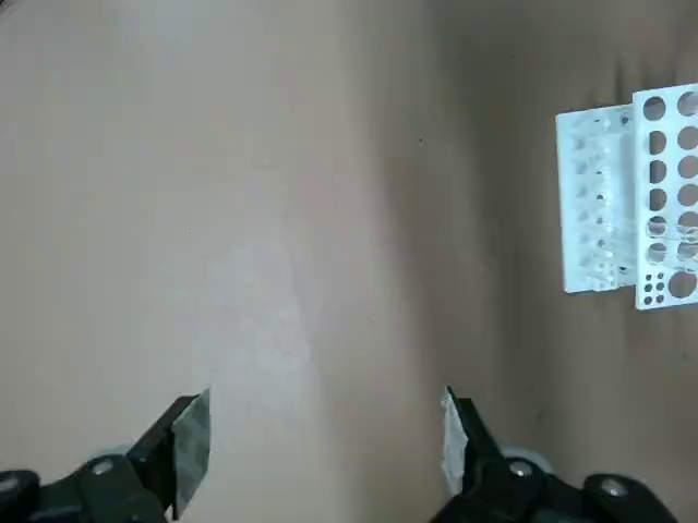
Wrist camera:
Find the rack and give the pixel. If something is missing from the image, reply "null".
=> <626, 196>
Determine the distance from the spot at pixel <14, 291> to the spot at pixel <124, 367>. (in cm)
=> 16.3
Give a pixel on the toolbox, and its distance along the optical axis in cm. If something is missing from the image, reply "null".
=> null
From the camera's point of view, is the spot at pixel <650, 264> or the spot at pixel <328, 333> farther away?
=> spot at pixel <328, 333>
